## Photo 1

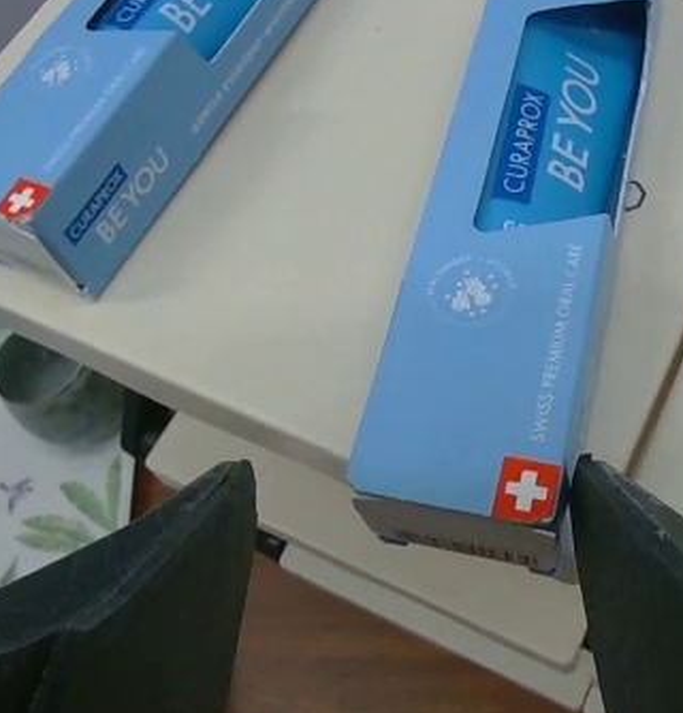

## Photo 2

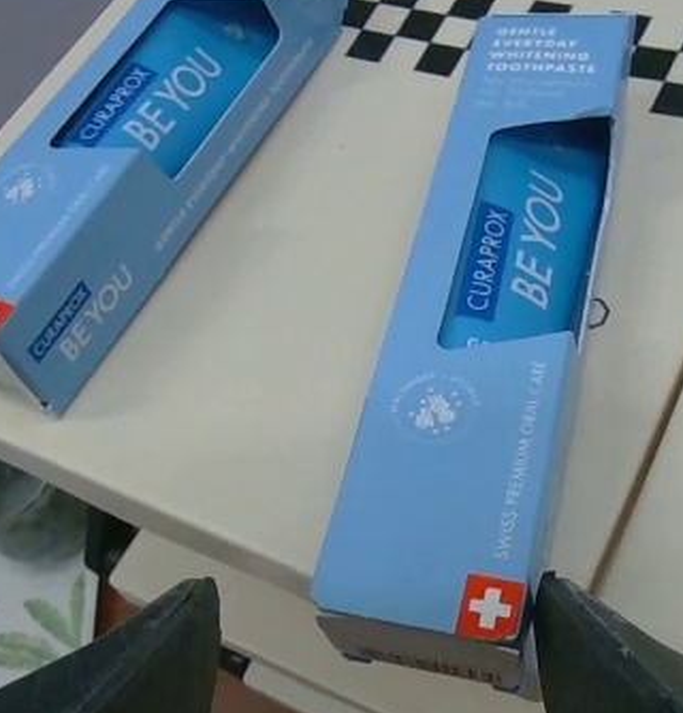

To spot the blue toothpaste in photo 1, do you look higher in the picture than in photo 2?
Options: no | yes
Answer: yes
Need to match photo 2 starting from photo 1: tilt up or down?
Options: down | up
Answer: up
